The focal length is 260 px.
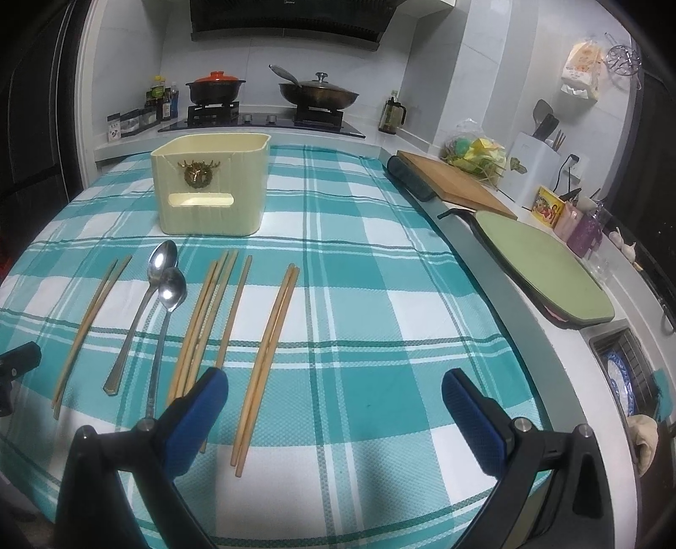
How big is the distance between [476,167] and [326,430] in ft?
2.876

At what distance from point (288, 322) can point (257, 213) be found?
17.8 cm

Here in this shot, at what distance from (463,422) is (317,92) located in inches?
38.89

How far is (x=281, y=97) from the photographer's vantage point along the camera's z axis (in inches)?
39.38

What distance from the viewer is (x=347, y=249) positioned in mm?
362

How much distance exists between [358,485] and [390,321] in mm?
174

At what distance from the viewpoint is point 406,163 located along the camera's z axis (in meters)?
0.577

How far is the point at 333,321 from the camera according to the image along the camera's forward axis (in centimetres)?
26.6

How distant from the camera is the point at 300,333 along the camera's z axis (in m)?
0.249

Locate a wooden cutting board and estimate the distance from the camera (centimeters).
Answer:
(456, 181), 52.3 centimeters

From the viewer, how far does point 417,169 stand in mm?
524

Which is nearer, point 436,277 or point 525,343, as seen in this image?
point 525,343

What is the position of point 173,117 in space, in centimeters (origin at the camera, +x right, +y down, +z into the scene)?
(-78.2, -85.5, 87.0)

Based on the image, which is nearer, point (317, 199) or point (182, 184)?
point (182, 184)

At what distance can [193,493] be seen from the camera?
0.122 metres

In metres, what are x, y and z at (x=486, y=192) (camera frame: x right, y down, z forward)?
(0.384, -0.249, 0.534)

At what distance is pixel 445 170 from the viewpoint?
583mm

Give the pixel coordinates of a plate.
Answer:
(621, 372)

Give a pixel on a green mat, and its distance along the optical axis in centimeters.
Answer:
(545, 262), 33.5 centimeters

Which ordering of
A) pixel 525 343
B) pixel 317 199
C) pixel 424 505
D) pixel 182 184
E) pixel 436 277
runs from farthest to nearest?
1. pixel 317 199
2. pixel 436 277
3. pixel 182 184
4. pixel 525 343
5. pixel 424 505
